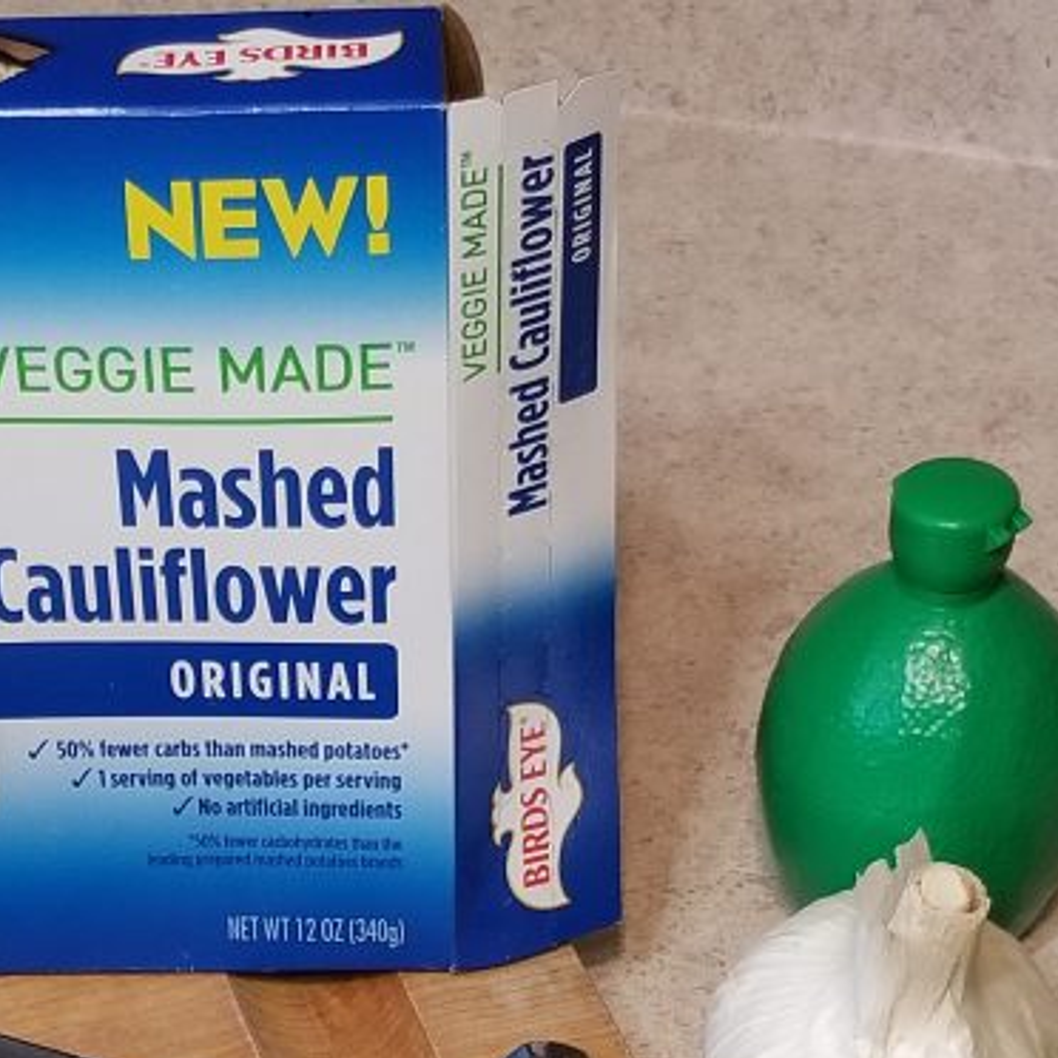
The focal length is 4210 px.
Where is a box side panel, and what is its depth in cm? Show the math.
Position in the image: (538, 524)
Edges: (527, 954), (538, 89)
Size in pixels = √((538 - 527)² + (954 - 89)²) = 865 px
Actual size ≈ 12.1 cm
Depth = focal length × actual size / size in pixels = 4210 × 12.1 / 865 = 58.9 cm
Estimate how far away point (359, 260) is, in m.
0.563
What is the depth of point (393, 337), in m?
0.568
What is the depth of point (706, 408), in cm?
76.6
